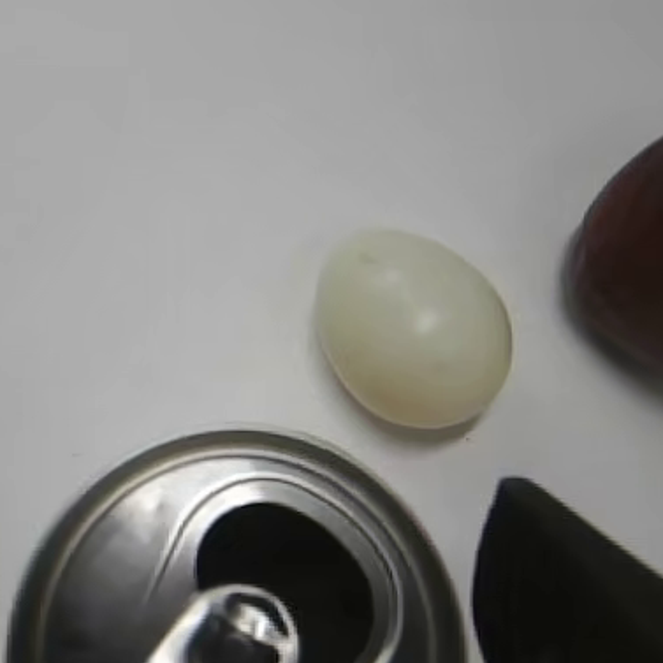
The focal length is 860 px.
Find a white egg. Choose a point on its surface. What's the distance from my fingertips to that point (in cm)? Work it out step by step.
Where the fingertips would meet: at (236, 558), depth ≈ 12.1 cm
White egg: at (412, 327), depth ≈ 18.9 cm
Ahead = object depth − fingertip depth = 18.9 − 12.1 = 6.8 cm
Right of the fingertips ≈ 3.8 cm
Down from the fingertips ≈ -3.6 cm
Straight-line distance = √(ahead² + right² + down²) = √(6.8² + 3.8² + (-3.6)²) = 8.6 cm
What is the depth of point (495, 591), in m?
0.11
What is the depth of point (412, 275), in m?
0.19
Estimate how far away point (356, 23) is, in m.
0.24
